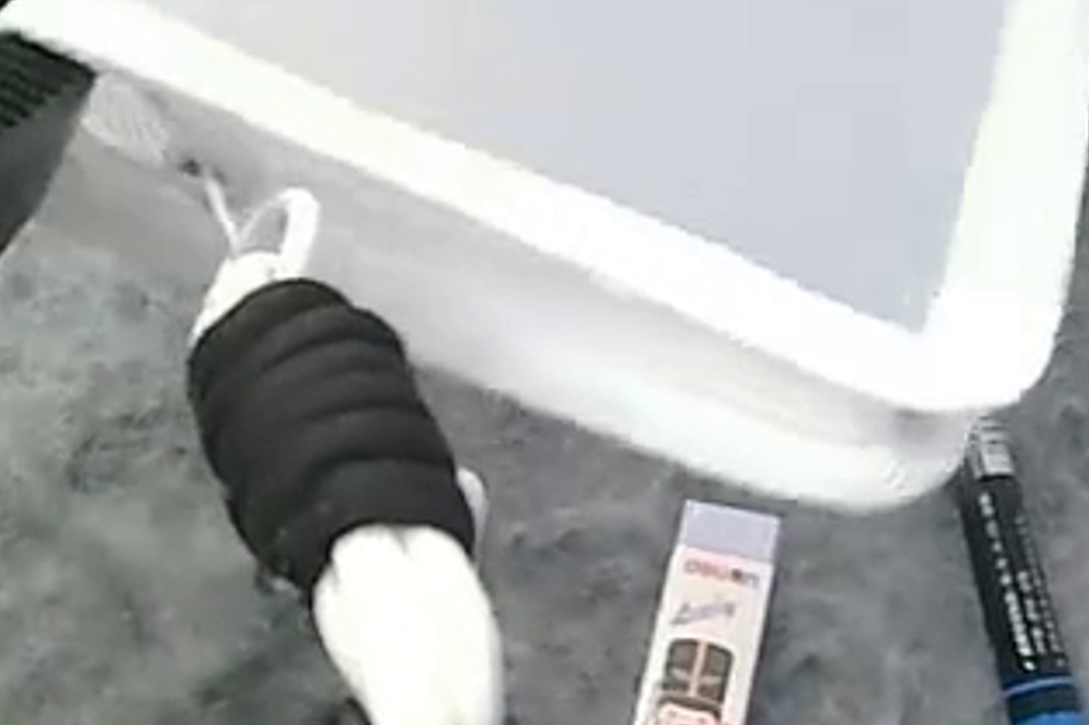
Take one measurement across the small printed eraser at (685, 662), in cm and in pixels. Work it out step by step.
Real size ~ 1.7 cm
Endpoints: (645, 654), (754, 678)
Size in the image = sqrt((754 - 645)**2 + (678 - 654)**2) = 112 px
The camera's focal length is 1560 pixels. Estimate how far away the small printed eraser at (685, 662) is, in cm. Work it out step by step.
Depth = focal length * real size / size in the image = 1560 * 1.7 / 112 = 23.7 cm
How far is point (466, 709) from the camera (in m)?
0.119
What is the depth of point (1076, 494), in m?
0.269
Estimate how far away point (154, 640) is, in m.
0.243
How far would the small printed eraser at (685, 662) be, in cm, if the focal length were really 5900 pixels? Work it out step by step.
Depth = focal length * real size / size in the image = 5900 * 1.7 / 112 = 89.6 cm
